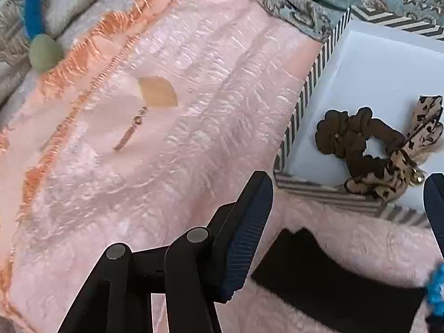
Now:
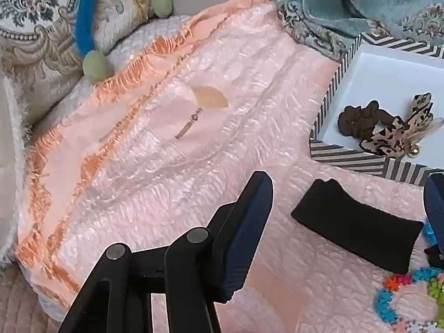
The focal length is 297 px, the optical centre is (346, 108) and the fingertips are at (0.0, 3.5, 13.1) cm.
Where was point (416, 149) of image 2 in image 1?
[420, 177]
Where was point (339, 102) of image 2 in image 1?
[318, 103]
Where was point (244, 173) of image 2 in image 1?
[189, 216]
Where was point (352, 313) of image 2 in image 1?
out of view
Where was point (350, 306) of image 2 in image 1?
out of view
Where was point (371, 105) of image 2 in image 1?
[361, 114]
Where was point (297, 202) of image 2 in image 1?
[258, 260]
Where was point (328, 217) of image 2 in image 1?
[300, 280]
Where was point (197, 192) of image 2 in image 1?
[133, 241]
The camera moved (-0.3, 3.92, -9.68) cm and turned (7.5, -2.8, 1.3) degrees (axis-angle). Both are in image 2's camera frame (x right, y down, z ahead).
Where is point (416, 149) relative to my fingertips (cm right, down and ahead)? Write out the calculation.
Same point in image 1: (420, 177)
Lens distortion: small
Corrected for the turn = (420, 177) rotated by (-7.5, 2.8, -1.3) degrees = (441, 219)
Shift in y = 219 − 149 = 70 px
Pixels from centre = 219 − 108 = 111 px
Depth = (focal length × move down − pixels from centre × move ahead) ÷ shift = (297 × 3.92 − 111 × (-9.68)) ÷ 70 = (1164.24 − (-1074.48)) ÷ 70 = 2238.72 ÷ 70 = 32.0 cm
Right of the camera = (x − centre x) × depth ÷ focal length = (416 − 346) × 32.0 ÷ 297 = 7.5 cm
Down from the camera = (y − centre y) × depth ÷ focal length = (149 − 108) × 32.0 ÷ 297 = 4.4 cm
Offset = (right, down, depth) − fingertips = (7.5, 4.4, 32.0) − (0.0, 3.5, 13.1) = (7.5, 0.9, 18.9) cm
Would the fingertips close on that exact spot? no
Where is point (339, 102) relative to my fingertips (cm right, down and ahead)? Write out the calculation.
Same point in image 1: (318, 103)
Lens distortion: small
Corrected for the turn = (318, 103) rotated by (-7.5, 2.8, -1.3) degrees = (333, 142)
Shift in y = 142 − 102 = 40 px
Pixels from centre = 142 − 108 = 34 px
Depth = (focal length × move down − pixels from centre × move ahead) ÷ shift = (297 × 3.92 − 34 × (-9.68)) ÷ 40 = (1164.24 − (-329.12)) ÷ 40 = 1493.36 ÷ 40 = 37.3 cm
Right of the camera = (x − centre x) × depth ÷ focal length = (339 − 346) × 37.3 ÷ 297 = -0.9 cm
Down from the camera = (y − centre y) × depth ÷ focal length = (102 − 108) × 37.3 ÷ 297 = -0.8 cm
Offset = (right, down, depth) − fingertips = (-0.9, -0.8, 37.3) − (0.0, 3.5, 13.1) = (-0.9, -4.3, 24.2) cm
Would the fingertips close on that exact spot? no
